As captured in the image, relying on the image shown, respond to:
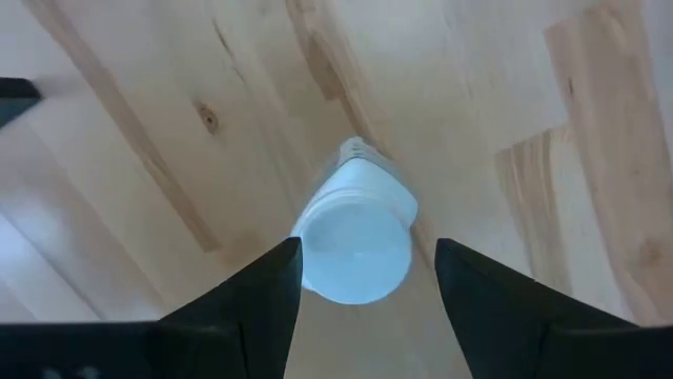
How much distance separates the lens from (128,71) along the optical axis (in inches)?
6.89

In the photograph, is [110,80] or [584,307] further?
[110,80]

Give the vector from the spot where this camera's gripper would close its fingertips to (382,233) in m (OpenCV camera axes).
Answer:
(0.004, -0.006, 0.001)

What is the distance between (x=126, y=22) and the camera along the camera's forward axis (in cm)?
16.8

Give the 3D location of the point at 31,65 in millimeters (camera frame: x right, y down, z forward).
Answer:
(-160, -66, 175)

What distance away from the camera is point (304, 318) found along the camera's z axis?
22.1cm

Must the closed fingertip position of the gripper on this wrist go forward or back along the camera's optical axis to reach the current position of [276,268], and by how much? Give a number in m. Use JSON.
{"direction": "back", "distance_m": 0.029}

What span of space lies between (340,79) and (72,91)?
0.467 feet

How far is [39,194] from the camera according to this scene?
19.8 centimetres

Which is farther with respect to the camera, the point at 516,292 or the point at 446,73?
the point at 446,73

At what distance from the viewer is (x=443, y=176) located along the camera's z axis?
18.9cm

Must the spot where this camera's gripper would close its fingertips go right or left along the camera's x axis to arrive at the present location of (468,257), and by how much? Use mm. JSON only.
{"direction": "right", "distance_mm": 24}

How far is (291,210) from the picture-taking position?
0.197 meters

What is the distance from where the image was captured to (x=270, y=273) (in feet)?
0.258

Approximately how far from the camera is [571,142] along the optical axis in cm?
18.1

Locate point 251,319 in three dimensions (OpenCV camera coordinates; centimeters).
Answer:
(-1.6, 2.3, 6.3)

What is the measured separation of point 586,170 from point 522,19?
0.088m

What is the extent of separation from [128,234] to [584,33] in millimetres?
271

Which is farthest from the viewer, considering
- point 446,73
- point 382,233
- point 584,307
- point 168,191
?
point 168,191

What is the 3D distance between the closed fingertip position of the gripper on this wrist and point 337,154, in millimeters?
87

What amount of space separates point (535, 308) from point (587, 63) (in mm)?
162

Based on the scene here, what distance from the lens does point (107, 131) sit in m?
0.185

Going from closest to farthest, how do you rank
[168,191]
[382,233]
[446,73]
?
[382,233], [446,73], [168,191]

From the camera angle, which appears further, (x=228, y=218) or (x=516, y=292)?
(x=228, y=218)

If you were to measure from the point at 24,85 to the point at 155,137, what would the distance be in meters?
0.067

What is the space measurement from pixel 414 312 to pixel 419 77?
0.467 ft

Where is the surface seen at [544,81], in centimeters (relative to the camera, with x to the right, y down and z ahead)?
(10.4, -5.6, 17.1)
